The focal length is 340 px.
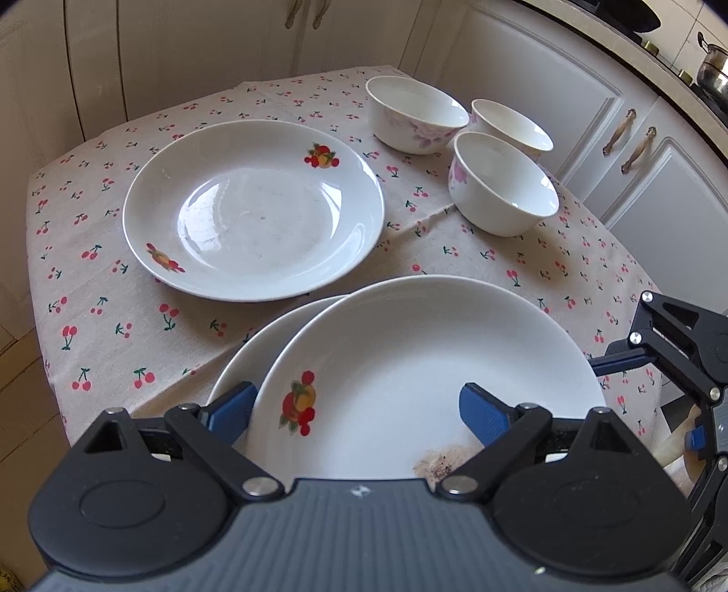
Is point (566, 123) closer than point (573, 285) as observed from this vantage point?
No

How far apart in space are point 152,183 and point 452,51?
0.867 metres

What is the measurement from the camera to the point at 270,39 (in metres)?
0.513

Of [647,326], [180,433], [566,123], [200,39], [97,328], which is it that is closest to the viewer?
[180,433]

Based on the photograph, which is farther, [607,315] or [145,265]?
[607,315]

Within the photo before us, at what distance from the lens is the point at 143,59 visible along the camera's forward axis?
0.363 metres

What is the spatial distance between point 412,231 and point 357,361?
0.139 m

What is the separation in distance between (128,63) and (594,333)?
0.738 metres

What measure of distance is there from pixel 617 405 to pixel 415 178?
28.3 centimetres

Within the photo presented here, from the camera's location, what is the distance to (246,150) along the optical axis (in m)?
0.255

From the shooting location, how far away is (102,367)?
156mm

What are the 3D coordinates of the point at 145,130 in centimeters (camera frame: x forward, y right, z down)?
(26.5, -22.4, -18.2)

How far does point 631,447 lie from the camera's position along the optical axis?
0.060 metres

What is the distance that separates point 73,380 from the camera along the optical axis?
14.6cm

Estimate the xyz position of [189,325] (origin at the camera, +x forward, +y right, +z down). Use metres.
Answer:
(0.184, -0.102, 0.012)

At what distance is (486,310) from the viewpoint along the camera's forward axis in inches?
6.38

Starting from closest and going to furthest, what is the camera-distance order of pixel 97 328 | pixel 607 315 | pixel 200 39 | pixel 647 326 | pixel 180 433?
1. pixel 180 433
2. pixel 647 326
3. pixel 97 328
4. pixel 607 315
5. pixel 200 39

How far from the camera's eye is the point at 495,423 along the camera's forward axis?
11.0 cm

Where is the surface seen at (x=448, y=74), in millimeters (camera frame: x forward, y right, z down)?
(752, 241, -633)

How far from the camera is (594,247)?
0.334 m

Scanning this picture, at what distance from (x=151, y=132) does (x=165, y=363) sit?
253 mm

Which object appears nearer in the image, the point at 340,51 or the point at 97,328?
the point at 97,328

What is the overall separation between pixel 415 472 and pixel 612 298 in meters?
0.304
